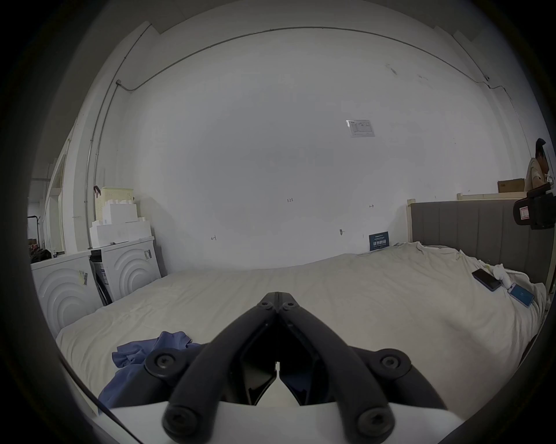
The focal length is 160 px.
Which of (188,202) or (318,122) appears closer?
(318,122)

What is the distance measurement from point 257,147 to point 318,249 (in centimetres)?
91.1

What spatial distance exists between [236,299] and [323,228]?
77.1 centimetres

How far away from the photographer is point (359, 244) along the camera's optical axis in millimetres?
1149

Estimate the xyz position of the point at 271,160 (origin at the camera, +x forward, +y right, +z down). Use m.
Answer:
(1.176, -0.054, -0.466)

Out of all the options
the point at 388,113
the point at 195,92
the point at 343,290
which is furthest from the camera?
the point at 195,92

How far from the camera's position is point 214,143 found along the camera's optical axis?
1.207 metres

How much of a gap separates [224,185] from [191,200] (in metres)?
0.330

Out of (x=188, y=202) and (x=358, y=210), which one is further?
(x=188, y=202)

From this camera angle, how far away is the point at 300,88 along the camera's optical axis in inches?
43.45

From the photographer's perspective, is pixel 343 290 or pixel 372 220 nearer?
pixel 343 290

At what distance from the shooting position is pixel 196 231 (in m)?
1.273

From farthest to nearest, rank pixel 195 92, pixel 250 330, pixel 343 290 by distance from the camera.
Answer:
pixel 195 92, pixel 343 290, pixel 250 330

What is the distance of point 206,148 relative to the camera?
1.216 meters

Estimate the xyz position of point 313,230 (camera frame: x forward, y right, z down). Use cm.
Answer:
(117.9, 25.3, 6.0)

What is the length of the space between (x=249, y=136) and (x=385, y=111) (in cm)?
124.0

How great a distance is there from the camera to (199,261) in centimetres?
128.6

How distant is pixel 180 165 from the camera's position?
125.0 cm

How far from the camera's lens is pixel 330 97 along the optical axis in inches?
42.87

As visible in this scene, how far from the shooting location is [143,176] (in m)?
1.308

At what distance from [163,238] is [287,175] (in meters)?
1.279

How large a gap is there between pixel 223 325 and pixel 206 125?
148.7 centimetres

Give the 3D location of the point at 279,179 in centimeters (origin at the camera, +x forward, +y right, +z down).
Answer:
(118.1, 0.8, -31.4)
